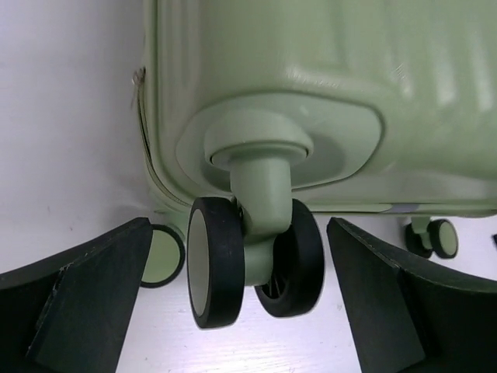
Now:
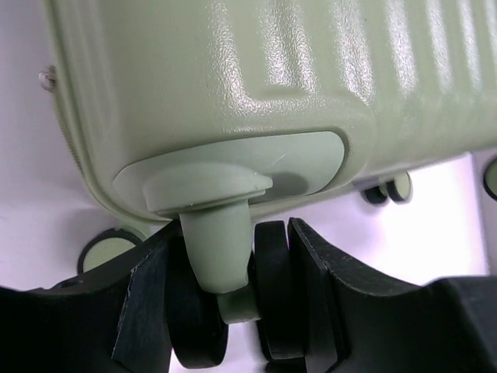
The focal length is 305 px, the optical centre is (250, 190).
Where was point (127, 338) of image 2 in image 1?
on the gripper
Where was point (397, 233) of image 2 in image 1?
hidden
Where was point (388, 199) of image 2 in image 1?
[431, 252]
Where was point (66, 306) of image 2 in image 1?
on the gripper
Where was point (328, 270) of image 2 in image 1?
on the gripper
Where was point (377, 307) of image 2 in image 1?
on the gripper
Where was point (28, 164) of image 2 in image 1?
[100, 188]
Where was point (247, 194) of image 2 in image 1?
moved
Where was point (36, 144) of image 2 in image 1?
[109, 172]
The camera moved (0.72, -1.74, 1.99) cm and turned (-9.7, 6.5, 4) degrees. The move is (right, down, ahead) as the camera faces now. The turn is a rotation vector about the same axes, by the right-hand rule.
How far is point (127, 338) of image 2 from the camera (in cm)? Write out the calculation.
Same point in image 1: it moves with the camera, so can't triangulate
Depth ≈ 7.7 cm
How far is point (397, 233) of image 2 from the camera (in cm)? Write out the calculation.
Same point in image 1: hidden, so can't triangulate
Depth ≈ 48.7 cm
